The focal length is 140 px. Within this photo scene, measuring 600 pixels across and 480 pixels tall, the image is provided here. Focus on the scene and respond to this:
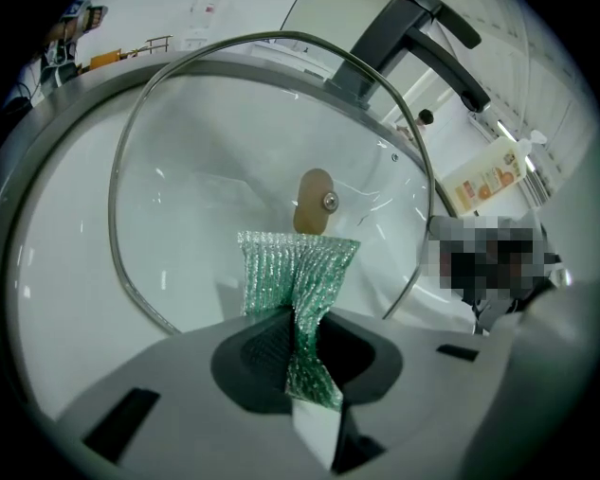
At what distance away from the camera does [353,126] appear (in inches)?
5.22

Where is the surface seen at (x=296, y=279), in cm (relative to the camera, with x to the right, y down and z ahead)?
(-0.3, 2.7, 9.5)

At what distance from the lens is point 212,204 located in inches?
4.82

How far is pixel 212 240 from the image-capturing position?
13.1cm

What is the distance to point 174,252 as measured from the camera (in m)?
0.110

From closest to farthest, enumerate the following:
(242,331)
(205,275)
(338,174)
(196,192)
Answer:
1. (242,331)
2. (196,192)
3. (205,275)
4. (338,174)

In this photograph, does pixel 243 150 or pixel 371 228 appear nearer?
pixel 243 150

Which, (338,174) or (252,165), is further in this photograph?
(338,174)

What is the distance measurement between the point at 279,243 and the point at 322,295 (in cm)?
4.7

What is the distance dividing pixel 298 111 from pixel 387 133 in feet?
0.433

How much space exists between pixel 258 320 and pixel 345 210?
214mm

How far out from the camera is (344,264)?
0.311 feet

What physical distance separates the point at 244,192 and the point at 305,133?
0.088m

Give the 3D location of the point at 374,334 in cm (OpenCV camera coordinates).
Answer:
(3.8, 4.9, 6.1)

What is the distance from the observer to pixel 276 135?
11.6 cm

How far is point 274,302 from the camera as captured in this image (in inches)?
3.81

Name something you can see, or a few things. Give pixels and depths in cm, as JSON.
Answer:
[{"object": "green scrub cloth", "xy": [295, 273], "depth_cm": 9.6}, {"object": "lid", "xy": [225, 168], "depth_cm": 11.6}]

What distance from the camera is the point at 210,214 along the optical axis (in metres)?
0.124
